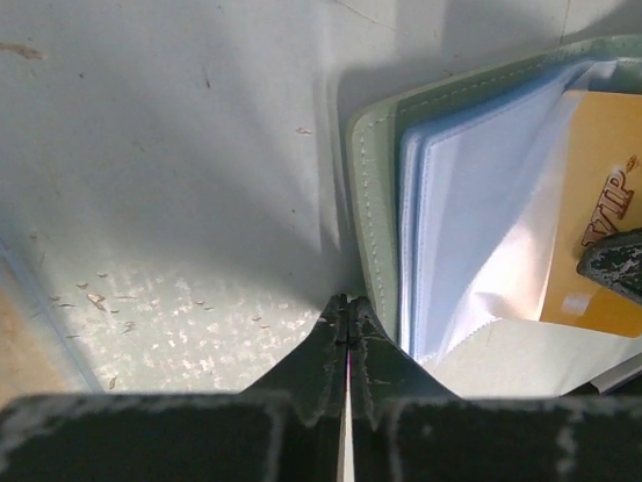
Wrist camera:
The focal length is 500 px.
The remaining forward travel before the fingers are even with the card at (637, 189) is 1 in.
The off-center distance of the card at (637, 189) from the gripper centerline is 3 in right.
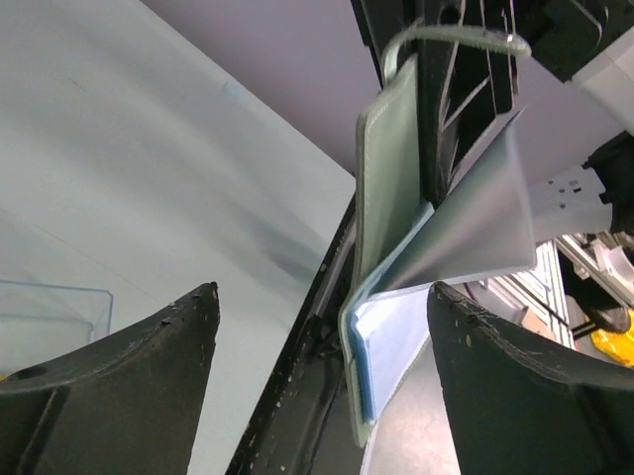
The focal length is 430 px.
The remaining forward travel before the fingers are even with the holder at (388, 199) is 1 in.
The off-center distance of the holder at (388, 199) from the gripper centerline is 1 in right.
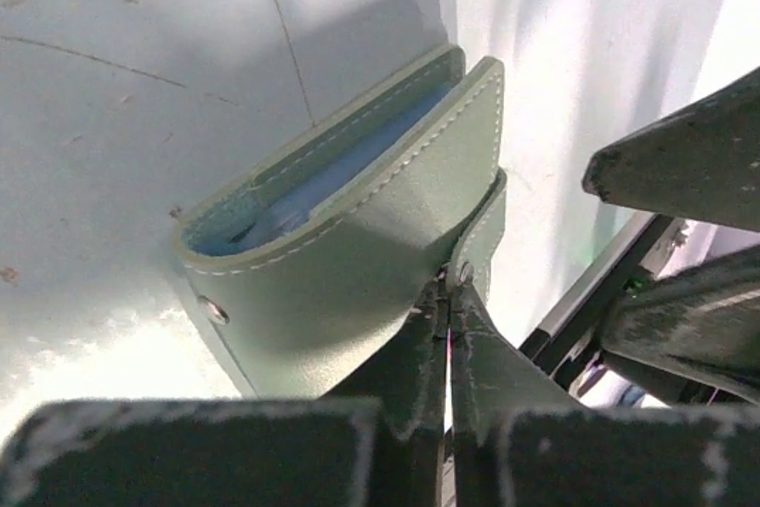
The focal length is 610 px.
The off-center distance of the card holder at (334, 266) from the gripper centerline is 1 in left.
